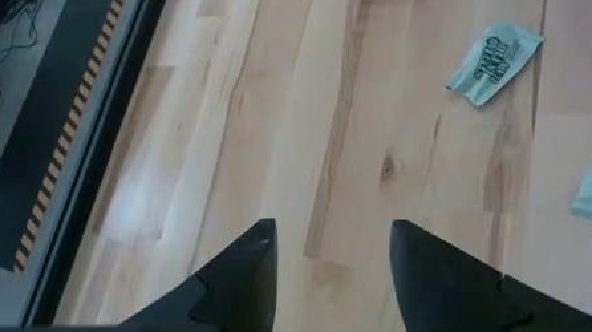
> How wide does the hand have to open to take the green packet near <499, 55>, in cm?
The green packet near <499, 55>: about 3.3 cm.
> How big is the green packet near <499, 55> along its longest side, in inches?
It's about 2.2 in long.
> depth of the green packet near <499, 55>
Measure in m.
Around 0.268 m.
